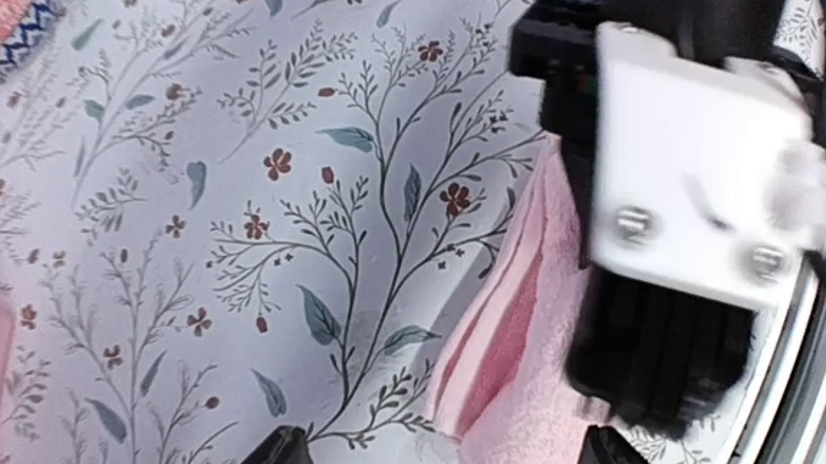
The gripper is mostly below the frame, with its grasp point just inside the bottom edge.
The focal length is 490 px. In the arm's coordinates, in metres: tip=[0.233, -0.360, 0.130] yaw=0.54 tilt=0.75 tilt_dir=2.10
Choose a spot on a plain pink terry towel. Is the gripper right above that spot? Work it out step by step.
Plain pink terry towel: pixel (500, 397)
Going straight down, the gripper lands at: (444, 403)
Gap right in the image ≈ 0.021 m
Gap up in the image ≈ 0.005 m
Image right, in the arm's axes = (cos(yaw), sin(yaw)) = (cos(0.54), sin(0.54)) = (0.858, 0.514)
Image up, in the arm's axes = (-sin(yaw), cos(yaw)) = (-0.514, 0.858)
Move = gap right * image right + gap up * image up = 0.021 * (0.858, 0.514) + 0.005 * (-0.514, 0.858) = (0.015, 0.015) m
Target = tip + move = (0.233, -0.360) + (0.015, 0.015) = (0.248, -0.345) m
Distance to move = sqrt(0.015^2 + 0.015^2) = 0.021 m
Lined up (within 0.02 m)? 0.021 >= 0.02, so no
